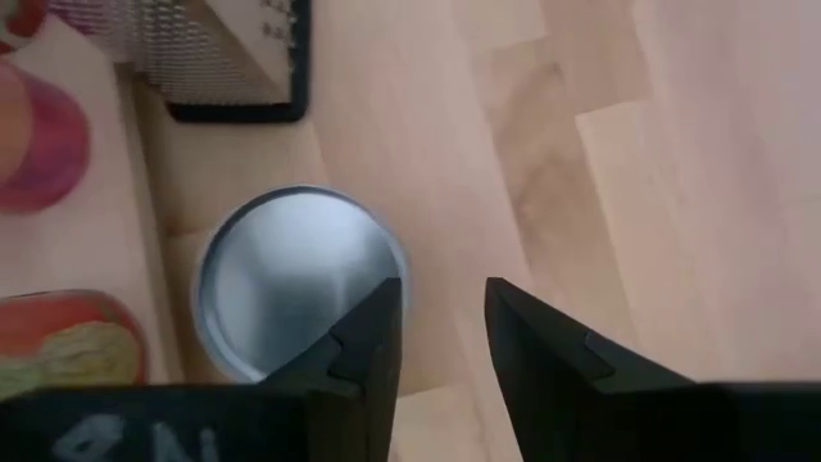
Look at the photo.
To grasp the silver-topped can @ (293,285), the jaws have to slide left.
The forward offset of the silver-topped can @ (293,285) from the gripper's fingertips along the tool axis is 0.7 inches.
